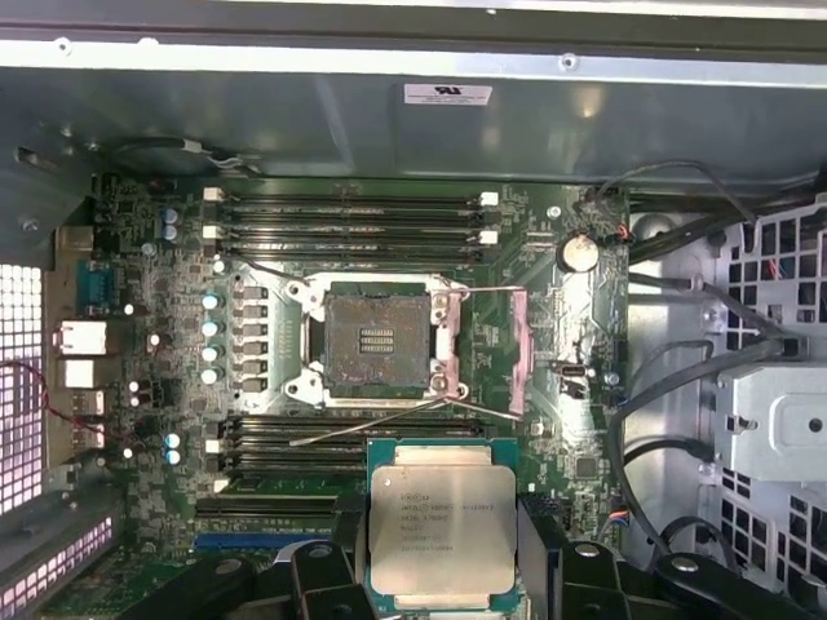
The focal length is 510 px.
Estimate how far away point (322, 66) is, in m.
0.141
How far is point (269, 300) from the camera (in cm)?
29.1
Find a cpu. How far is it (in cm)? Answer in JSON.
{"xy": [445, 536], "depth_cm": 14.6}
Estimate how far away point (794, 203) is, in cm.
26.3
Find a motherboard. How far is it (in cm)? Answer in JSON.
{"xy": [167, 388], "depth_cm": 29.0}
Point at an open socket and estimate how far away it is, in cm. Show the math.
Location: (379, 344)
Opposite edges: (405, 408), (410, 275)
Size in pixels = sqrt((410 - 405)**2 + (408 - 275)**2) = 133 px
True size ~ 7.6 cm
Depth = focal length * true size / size in pixels = 510 * 7.6 / 133 = 29.1 cm
